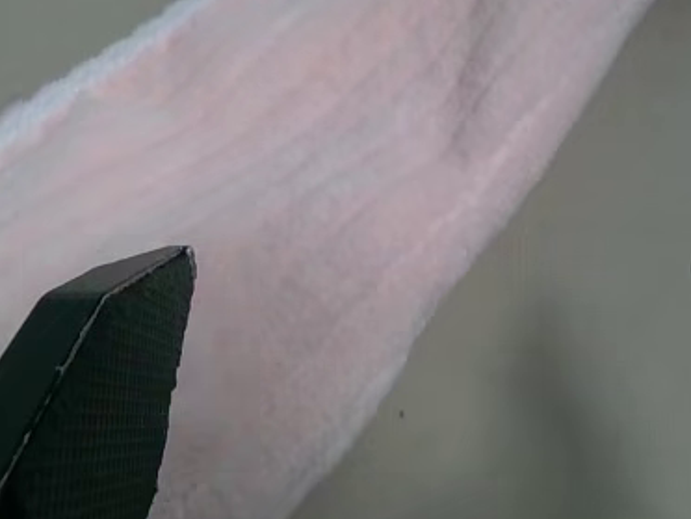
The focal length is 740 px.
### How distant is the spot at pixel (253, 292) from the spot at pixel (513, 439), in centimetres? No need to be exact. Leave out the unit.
6

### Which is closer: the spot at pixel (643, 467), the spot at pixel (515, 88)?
spot at pixel (643, 467)

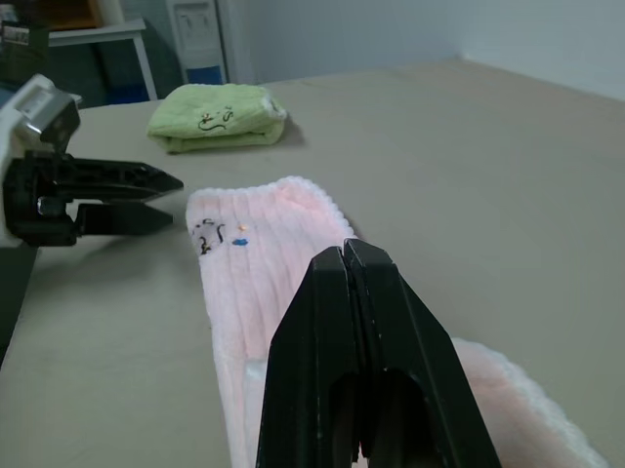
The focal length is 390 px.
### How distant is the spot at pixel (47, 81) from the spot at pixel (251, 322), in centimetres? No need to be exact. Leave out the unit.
20

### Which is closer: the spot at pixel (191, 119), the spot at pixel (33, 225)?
spot at pixel (33, 225)

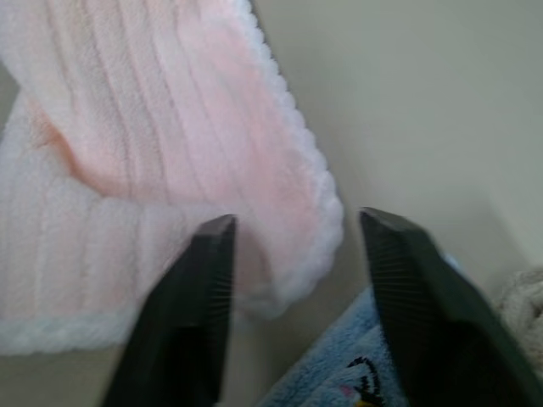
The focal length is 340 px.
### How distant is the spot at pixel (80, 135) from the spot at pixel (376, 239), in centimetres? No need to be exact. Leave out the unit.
10

